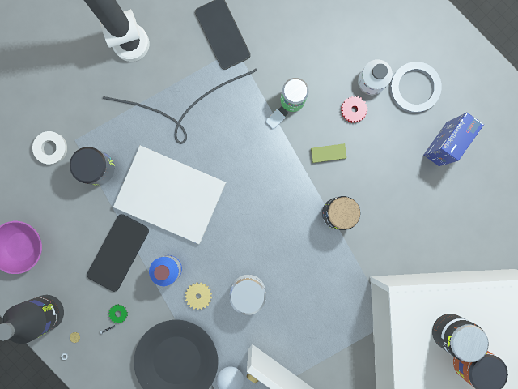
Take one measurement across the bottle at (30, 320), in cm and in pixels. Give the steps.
Real size ≈ 7.1 cm
Endpoints: (23, 302), (37, 337)
Size in the image = sqrt((37 - 23)^2 + (337 - 302)^2) = 38 px
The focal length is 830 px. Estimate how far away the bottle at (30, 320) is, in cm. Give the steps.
Distance from the camera = focal length * real size / size in the image = 830 * 7.1 / 38 = 155.1 cm
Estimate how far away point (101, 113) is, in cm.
179.5
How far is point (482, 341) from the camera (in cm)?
137.2
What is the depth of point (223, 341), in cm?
178.1
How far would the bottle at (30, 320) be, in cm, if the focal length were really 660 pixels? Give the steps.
Distance from the camera = focal length * real size / size in the image = 660 * 7.1 / 38 = 123.3 cm
